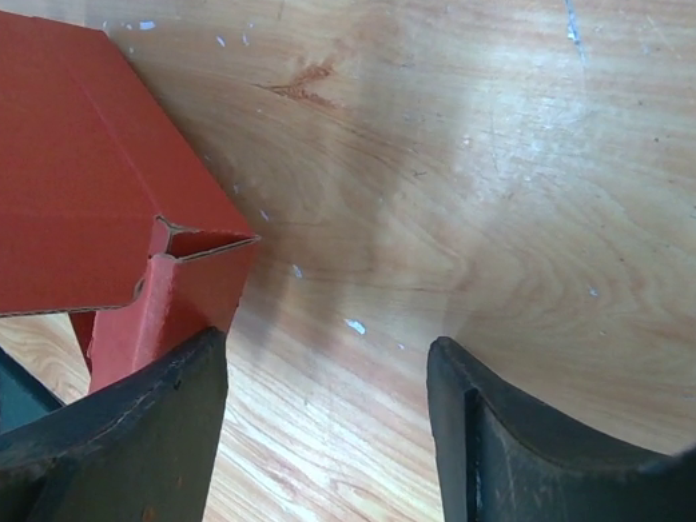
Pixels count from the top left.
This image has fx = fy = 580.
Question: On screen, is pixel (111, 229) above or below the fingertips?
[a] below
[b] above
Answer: b

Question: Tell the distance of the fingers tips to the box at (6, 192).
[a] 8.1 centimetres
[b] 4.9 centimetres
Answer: a

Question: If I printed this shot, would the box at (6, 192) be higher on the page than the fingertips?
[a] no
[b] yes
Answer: b

